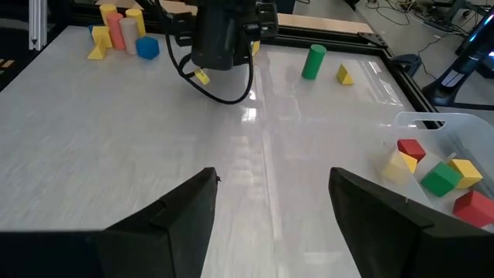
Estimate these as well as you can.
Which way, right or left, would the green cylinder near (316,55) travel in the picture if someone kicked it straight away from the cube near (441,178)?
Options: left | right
left
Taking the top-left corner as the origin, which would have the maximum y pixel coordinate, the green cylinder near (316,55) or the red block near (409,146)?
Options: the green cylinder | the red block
the red block
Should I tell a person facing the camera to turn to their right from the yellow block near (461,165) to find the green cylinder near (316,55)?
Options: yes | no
yes
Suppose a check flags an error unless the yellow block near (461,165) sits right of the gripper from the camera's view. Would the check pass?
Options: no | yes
yes
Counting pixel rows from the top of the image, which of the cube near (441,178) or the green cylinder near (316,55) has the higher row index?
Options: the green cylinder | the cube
the cube
